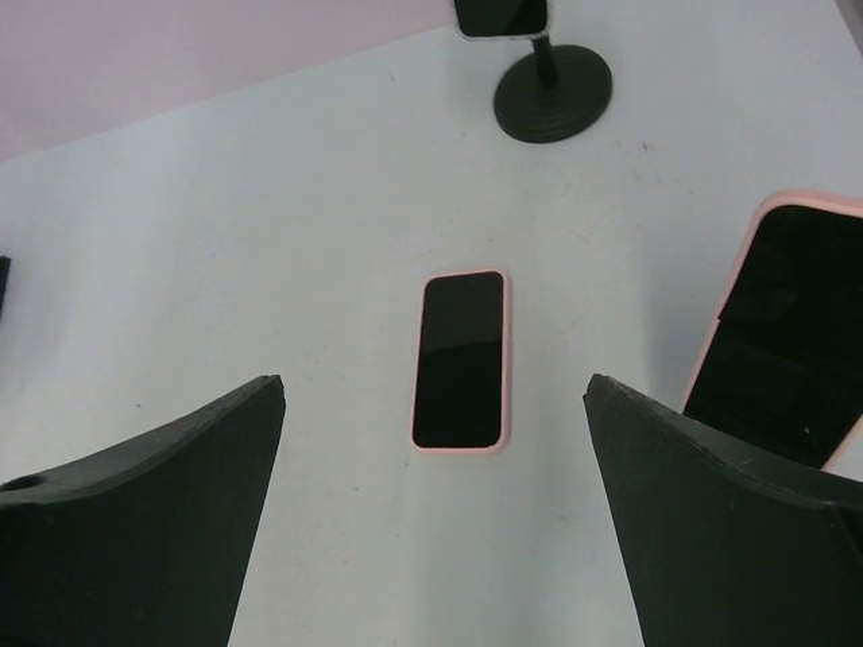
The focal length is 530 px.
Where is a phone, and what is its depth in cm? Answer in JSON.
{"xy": [463, 363], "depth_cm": 41.0}
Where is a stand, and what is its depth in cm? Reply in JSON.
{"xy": [553, 95], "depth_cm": 48.5}
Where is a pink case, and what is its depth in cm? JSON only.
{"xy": [499, 445], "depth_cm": 38.0}
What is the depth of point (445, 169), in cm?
50.9
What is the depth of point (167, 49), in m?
0.62
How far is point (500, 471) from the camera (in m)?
0.38
